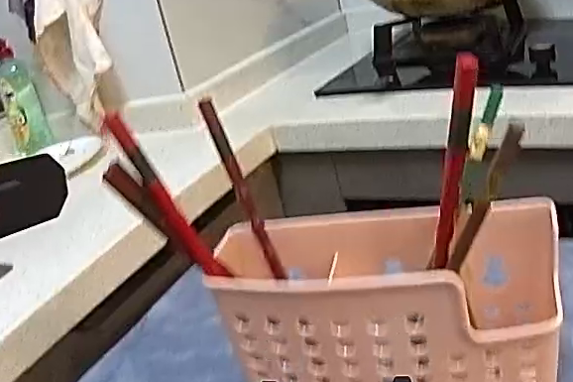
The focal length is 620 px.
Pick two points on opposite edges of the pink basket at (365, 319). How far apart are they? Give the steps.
True size ≈ 17.9 cm
Opposite edges: (236, 354), (560, 327)
Apparent size = sqrt((560 - 236)^2 + (354 - 327)^2) = 325 px
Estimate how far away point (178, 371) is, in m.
0.493
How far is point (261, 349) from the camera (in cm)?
34.1
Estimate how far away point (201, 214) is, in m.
0.729
